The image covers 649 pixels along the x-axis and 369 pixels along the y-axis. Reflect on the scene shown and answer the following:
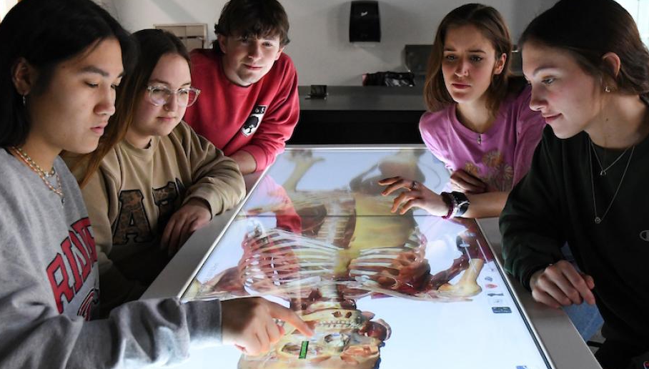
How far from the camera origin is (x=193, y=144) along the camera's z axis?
199 centimetres

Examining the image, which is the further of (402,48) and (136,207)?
(402,48)

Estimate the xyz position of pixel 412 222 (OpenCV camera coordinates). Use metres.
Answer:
(0.19, 0.08, 1.66)

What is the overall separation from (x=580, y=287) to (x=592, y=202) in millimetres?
322

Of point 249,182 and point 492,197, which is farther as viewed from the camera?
point 249,182

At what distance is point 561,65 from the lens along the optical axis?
1.35m

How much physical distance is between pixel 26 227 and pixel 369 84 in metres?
5.85

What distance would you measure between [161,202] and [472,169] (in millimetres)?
840

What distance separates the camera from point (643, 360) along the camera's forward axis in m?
1.16

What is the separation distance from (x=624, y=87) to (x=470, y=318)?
1.76ft

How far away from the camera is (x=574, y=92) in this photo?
1341 millimetres

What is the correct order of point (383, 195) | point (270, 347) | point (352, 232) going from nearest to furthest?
point (270, 347) < point (352, 232) < point (383, 195)

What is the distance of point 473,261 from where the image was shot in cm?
139

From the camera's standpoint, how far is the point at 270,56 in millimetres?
2337

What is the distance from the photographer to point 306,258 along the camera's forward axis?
139 cm

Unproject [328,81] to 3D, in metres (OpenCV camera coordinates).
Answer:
(0.04, -0.95, 7.21)

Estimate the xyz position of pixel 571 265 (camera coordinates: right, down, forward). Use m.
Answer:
(0.39, 0.13, 1.20)

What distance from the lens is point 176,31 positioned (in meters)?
7.04

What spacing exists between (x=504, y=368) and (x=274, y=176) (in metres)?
1.39

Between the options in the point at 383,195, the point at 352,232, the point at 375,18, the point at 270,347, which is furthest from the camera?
the point at 375,18

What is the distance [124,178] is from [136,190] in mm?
42

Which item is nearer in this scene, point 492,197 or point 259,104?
point 492,197

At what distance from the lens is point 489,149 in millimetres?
2063
